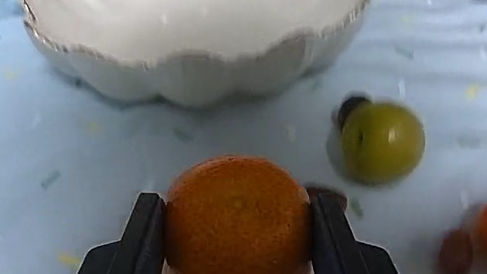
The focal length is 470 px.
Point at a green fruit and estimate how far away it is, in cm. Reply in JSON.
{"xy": [381, 137], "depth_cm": 24.5}
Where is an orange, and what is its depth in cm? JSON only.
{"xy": [235, 213], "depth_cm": 11.1}
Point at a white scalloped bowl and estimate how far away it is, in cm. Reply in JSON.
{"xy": [201, 11], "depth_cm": 42.9}
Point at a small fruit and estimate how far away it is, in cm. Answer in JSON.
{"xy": [458, 244], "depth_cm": 21.3}
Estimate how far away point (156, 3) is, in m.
0.45
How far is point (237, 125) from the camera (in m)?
0.31
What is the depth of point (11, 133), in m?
0.31
